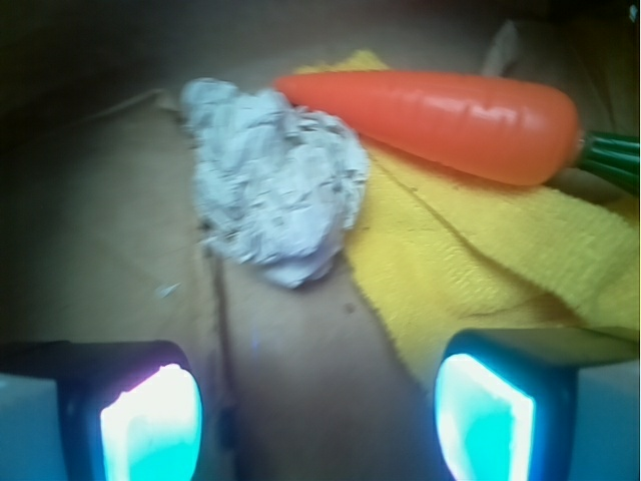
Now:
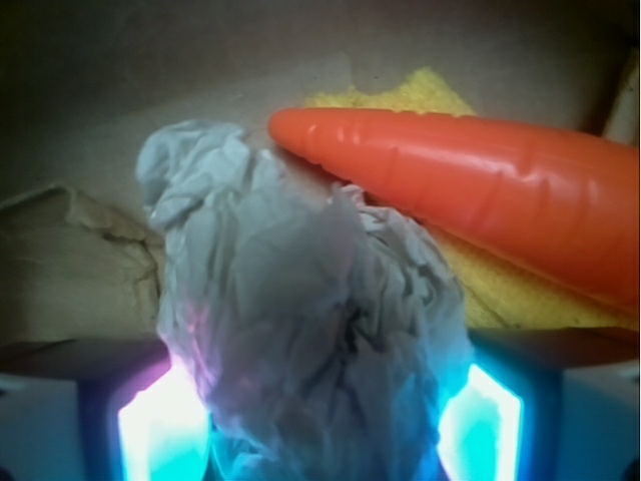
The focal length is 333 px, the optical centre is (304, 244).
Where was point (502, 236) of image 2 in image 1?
[397, 131]
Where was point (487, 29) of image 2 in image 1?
[416, 27]
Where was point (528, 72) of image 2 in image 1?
[443, 51]
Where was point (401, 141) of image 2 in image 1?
[343, 83]
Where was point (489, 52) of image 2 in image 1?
[417, 40]
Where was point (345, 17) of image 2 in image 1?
[323, 23]
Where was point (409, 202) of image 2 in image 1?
[349, 118]
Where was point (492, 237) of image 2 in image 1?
[393, 133]
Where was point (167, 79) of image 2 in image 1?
[220, 59]
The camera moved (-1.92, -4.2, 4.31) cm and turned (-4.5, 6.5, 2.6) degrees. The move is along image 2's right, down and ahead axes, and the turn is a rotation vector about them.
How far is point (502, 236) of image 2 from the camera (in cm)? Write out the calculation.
In image 1: (397, 131)
Lens distortion: small
Without the rotation = (397, 131) rotated by (4.5, -6.5, -2.6) degrees = (354, 101)
Parallax in x = 354 - 502 = -148 px
Pixels from centre = 354 - 304 = 50 px
Depth = (focal length · move right - pixels from centre · move ahead) / parallax = (333 · (-1.92) - 50 · 4.31) / (-148) = (-639.36 - 215.5) / (-148) = -854.86 / (-148) = 5.8 cm
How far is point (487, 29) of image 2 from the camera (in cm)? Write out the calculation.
In image 1: (416, 27)
Lens distortion: too large to triangulate
Estimated depth ≈ 7.5 cm
